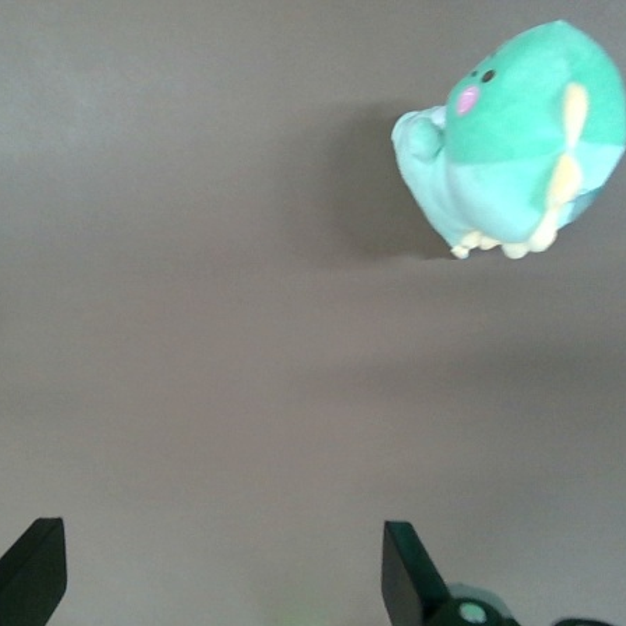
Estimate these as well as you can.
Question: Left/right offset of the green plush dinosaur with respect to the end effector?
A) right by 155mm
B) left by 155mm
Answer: A) right by 155mm

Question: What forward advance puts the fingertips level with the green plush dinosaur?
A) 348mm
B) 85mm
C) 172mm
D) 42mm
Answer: C) 172mm

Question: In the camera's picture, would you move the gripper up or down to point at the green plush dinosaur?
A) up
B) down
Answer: A) up

